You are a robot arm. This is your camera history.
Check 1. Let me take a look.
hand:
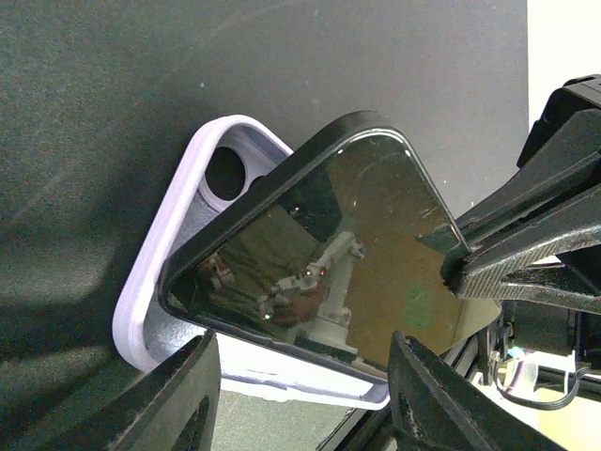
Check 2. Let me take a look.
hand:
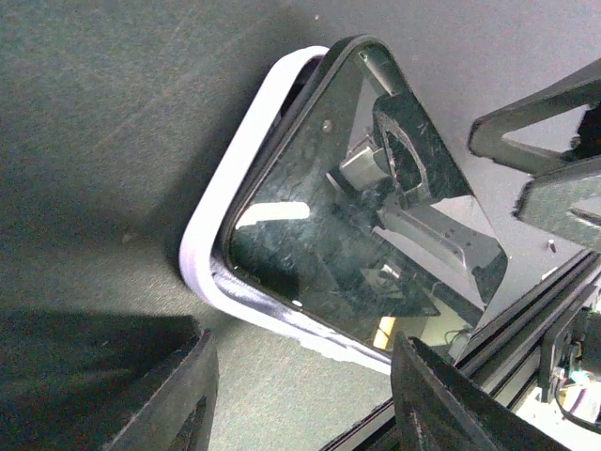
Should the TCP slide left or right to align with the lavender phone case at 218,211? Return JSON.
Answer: {"result": "left"}
